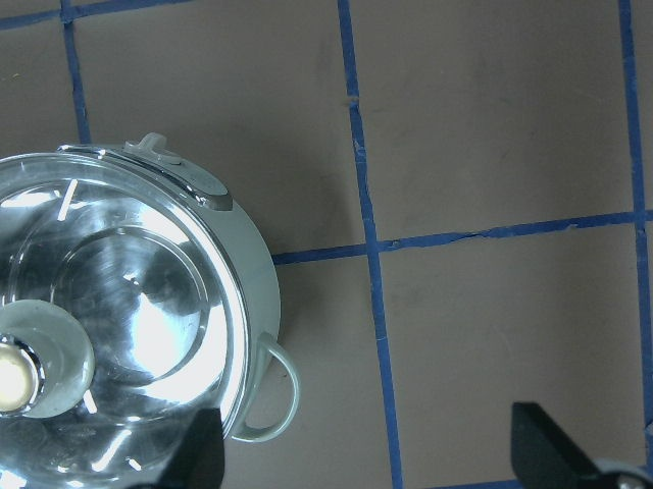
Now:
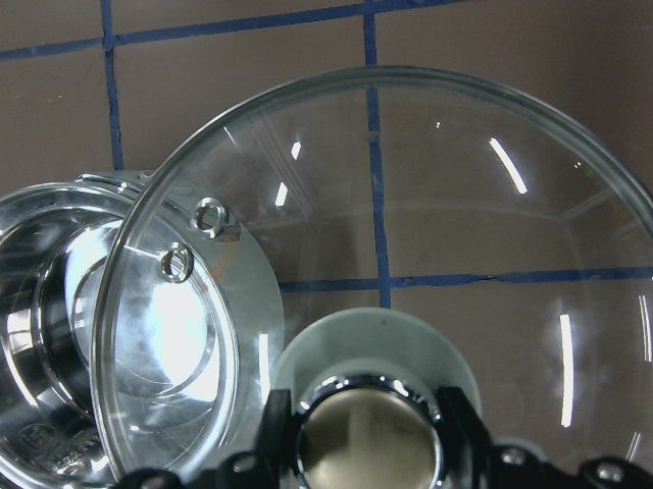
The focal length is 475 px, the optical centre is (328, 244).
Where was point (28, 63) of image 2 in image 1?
out of view
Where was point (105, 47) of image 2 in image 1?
[64, 20]
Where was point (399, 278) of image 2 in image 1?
[387, 242]
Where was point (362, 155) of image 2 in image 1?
[343, 120]
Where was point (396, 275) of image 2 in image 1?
[383, 239]
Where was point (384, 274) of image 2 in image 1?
[371, 239]
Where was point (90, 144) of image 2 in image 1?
[53, 123]
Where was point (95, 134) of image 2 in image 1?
[58, 113]
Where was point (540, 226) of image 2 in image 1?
[518, 181]
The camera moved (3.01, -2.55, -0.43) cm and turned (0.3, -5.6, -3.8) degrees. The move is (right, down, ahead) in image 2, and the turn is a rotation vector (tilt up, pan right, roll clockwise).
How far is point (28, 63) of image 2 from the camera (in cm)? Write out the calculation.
Match in image 1: out of view, so can't triangulate
Depth by eye ≈ 45.3 cm
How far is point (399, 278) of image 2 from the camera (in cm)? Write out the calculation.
Match in image 1: (387, 242)
Lens distortion: small
Without the rotation = (387, 242) rotated by (-0.3, 5.6, 3.8) degrees = (435, 250)
Disparity in x = 435 - 399 = 36 px
Pixels from centre = 435 - 328 = 107 px
Depth = (focal length · move right - pixels from centre · move ahead) / disparity = (475 · 3.01 - 107 · (-0.43)) / 36 = (1429.75 - (-46.01)) / 36 = 1475.76 / 36 = 41.0 cm
